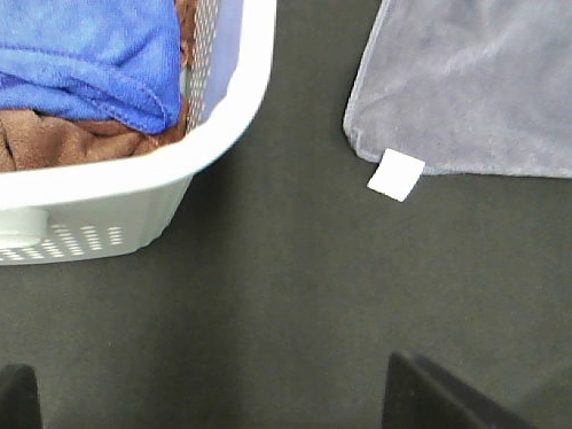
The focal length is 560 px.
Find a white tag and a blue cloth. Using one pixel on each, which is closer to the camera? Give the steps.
White tag: at (398, 172), depth ≈ 37.2 cm
Blue cloth: at (98, 60), depth ≈ 29.1 cm
Depths: 29.1 < 37.2
Closer: blue cloth
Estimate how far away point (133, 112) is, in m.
0.296
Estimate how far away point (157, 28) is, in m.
0.304
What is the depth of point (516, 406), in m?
0.359
